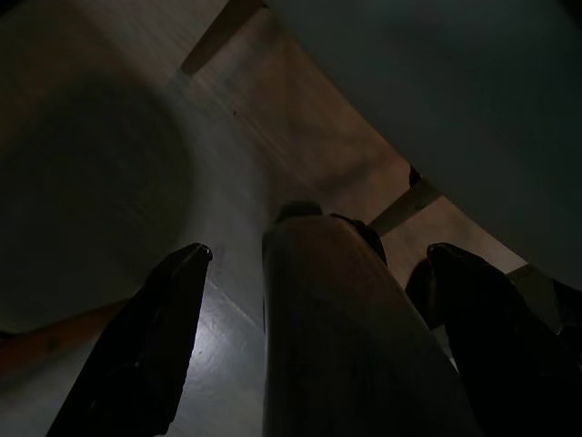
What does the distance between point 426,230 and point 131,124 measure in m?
0.45

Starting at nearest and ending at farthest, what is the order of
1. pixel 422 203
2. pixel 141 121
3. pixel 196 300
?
1. pixel 196 300
2. pixel 422 203
3. pixel 141 121

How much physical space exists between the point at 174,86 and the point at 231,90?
80 millimetres

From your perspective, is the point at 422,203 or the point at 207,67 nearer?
the point at 422,203

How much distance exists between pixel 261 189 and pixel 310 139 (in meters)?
0.10

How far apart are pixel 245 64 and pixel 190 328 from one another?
0.50m

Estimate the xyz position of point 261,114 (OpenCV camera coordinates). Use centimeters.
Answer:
(-4.7, -14.9, 53.4)

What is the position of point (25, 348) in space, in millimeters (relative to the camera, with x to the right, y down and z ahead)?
(-191, 92, 261)

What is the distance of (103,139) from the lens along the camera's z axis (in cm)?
50.2

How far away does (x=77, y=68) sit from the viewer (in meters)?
0.50

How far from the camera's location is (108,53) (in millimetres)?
508

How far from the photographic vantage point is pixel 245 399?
537 millimetres

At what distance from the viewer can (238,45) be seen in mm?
530

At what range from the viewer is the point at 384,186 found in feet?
1.83

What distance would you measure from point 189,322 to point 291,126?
0.47m

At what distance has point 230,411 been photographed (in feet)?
1.75

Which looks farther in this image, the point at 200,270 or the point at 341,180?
the point at 341,180

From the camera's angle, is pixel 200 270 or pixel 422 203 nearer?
pixel 200 270

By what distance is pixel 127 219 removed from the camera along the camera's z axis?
50.8 cm

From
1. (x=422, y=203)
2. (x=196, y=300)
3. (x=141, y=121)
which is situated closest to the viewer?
(x=196, y=300)

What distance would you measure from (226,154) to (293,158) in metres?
0.10

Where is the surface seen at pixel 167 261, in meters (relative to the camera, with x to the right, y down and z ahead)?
(-0.032, 0.011, 0.095)

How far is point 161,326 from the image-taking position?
76mm
